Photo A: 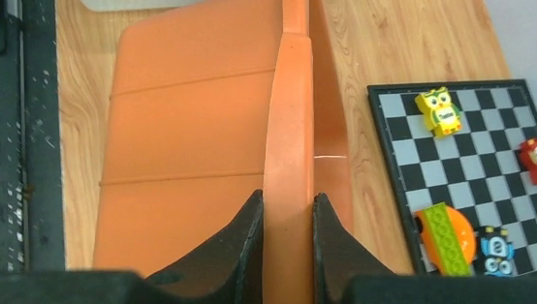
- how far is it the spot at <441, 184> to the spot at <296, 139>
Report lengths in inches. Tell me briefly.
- approx 19.2 in
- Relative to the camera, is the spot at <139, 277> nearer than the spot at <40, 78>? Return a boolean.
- true
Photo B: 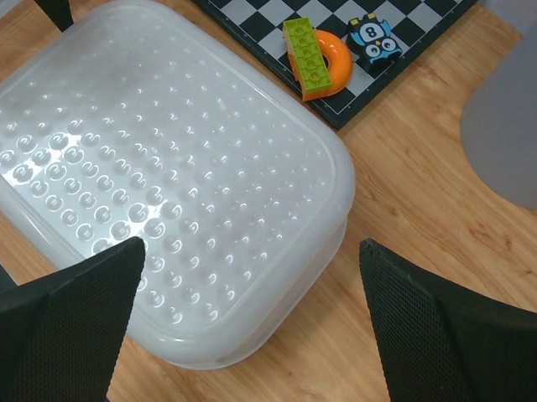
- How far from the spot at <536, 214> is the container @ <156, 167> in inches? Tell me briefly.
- Approximately 17.7 in.
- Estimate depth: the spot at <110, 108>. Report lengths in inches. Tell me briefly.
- It's about 11.6 in away.
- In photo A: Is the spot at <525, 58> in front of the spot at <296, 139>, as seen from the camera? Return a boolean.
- false
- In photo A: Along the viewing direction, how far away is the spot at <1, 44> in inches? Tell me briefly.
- Depth: 19.2 in.
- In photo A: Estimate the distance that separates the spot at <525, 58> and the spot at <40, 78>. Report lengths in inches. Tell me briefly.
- Roughly 28.6 in.
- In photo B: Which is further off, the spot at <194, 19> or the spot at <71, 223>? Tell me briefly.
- The spot at <194, 19> is further.
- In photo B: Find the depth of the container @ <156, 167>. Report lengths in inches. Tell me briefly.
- 11.1 in from the camera.
